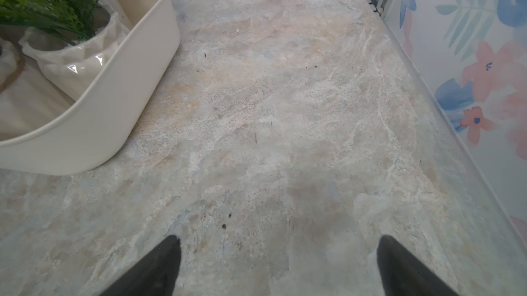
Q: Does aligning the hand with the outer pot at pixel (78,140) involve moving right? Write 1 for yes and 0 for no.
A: 0
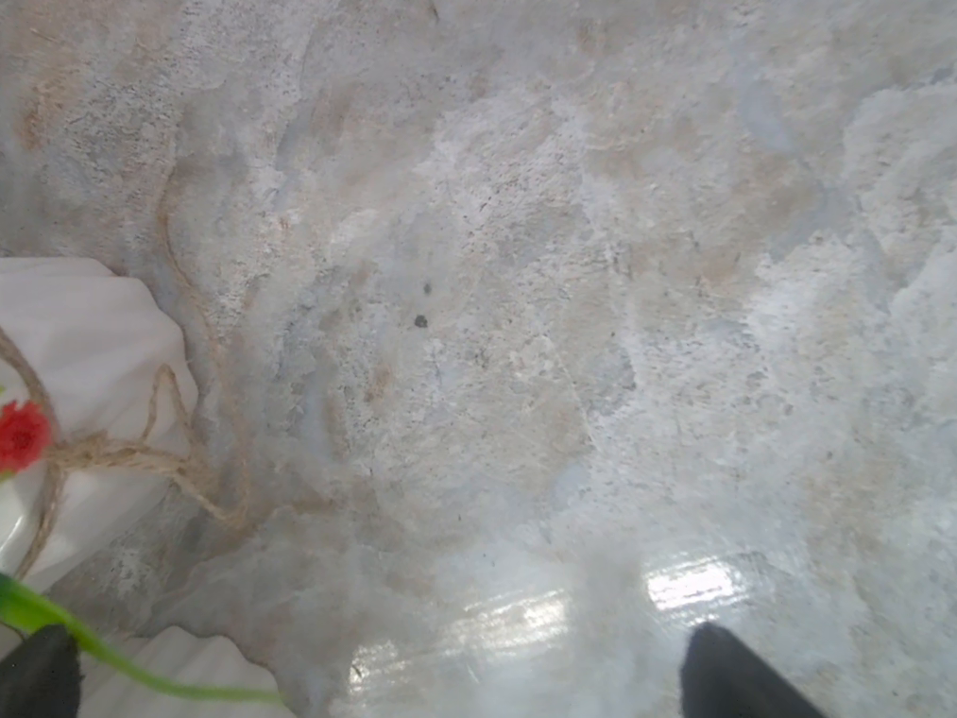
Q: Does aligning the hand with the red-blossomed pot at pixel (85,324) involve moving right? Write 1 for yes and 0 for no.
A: 0
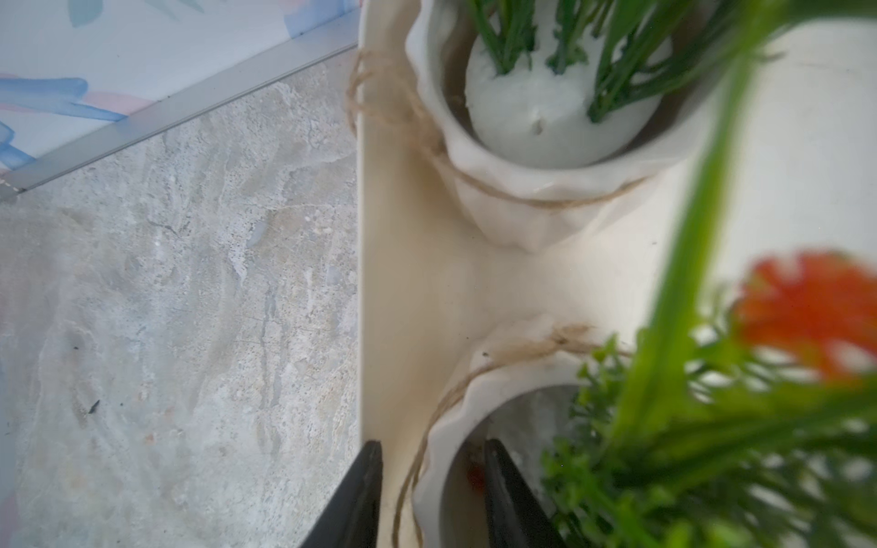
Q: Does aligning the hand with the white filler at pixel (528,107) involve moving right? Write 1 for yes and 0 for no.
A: 1
